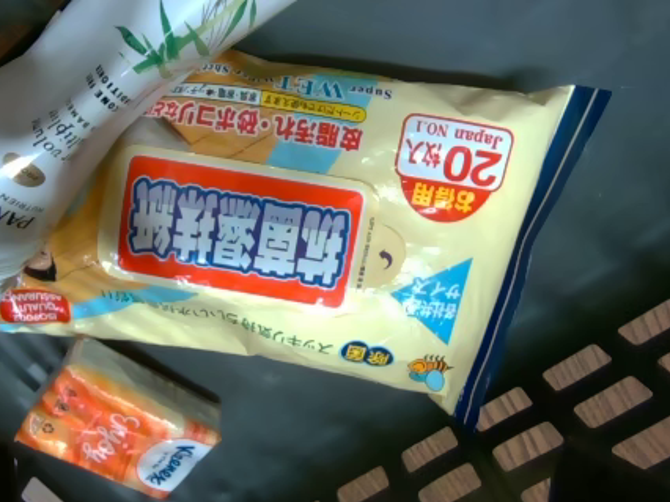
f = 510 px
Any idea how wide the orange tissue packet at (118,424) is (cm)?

About 5.0 cm across.

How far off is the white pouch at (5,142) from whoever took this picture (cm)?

Depth: 13.8 cm.

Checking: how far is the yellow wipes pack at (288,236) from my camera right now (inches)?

It's roughly 7.0 in from the lens.

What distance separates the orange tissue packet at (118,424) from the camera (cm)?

It's 21.3 cm away.

